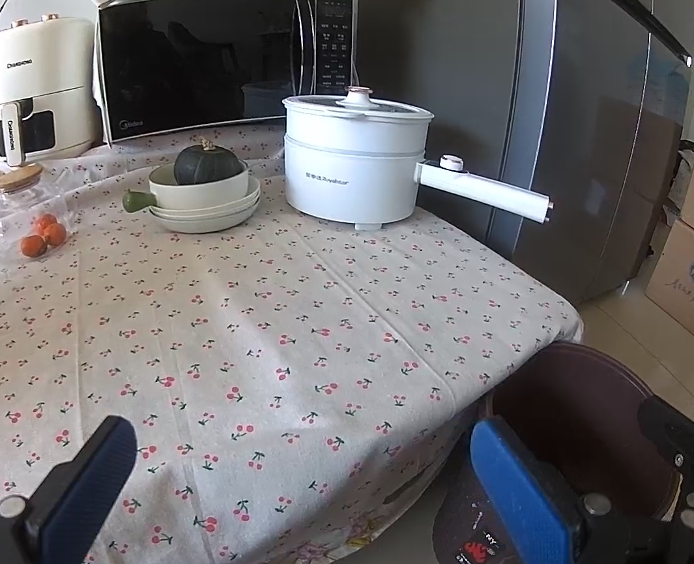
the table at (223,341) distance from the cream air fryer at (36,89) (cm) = 60
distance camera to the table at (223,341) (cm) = 37
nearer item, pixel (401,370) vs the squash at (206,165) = pixel (401,370)
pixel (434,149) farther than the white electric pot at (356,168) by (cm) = 26
